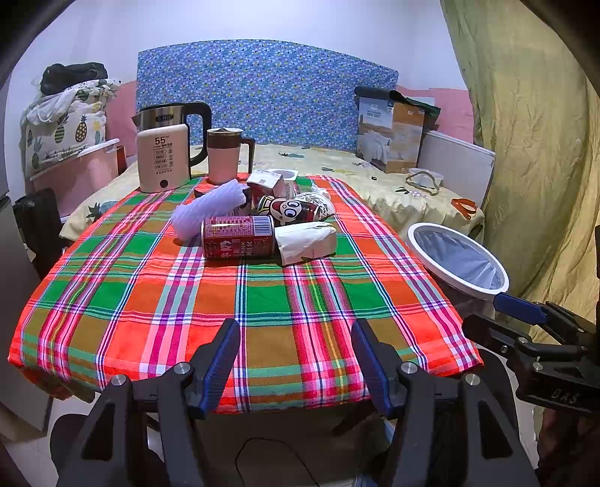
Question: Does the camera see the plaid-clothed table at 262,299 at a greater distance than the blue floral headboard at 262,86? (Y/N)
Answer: N

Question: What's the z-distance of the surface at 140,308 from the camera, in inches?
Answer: ~7.5 inches

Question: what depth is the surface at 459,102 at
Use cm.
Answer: ~93.3 centimeters

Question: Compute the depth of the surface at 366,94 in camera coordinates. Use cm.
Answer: ~120.7 centimeters

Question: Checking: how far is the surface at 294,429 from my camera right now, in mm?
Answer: ~501 millimeters

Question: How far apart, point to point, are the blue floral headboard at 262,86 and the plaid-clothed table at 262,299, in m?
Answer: ~1.570 meters

